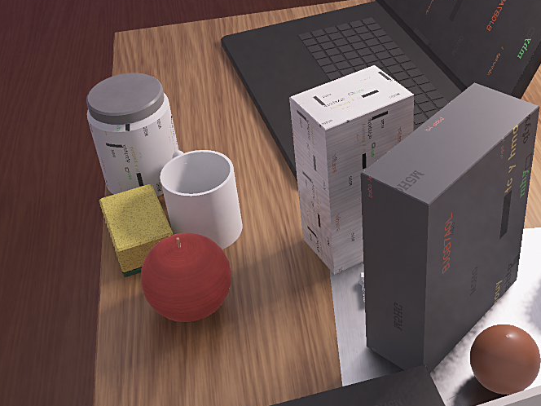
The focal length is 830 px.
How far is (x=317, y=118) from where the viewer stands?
71.5 cm

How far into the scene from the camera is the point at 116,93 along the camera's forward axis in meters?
0.88

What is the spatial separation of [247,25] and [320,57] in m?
0.17

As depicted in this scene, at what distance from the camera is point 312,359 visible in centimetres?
73.9

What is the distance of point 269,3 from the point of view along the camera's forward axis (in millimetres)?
2709

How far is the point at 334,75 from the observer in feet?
3.51

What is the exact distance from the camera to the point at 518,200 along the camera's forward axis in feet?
2.31

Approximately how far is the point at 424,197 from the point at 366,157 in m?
0.16

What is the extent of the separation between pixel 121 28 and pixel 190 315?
207.0 cm

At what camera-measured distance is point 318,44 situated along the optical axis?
3.721 feet

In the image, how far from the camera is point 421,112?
3.244 ft

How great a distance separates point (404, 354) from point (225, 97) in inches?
19.19

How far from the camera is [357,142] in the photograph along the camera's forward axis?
2.391 ft

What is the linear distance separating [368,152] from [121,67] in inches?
20.88

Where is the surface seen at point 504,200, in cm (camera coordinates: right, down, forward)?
(19.3, -0.2, 68.3)

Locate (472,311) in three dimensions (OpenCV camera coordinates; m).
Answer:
(0.178, 0.095, 0.730)

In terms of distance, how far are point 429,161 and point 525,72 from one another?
14.19 inches

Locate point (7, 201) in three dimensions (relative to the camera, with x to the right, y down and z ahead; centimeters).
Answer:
(-63.8, -0.3, 204.0)
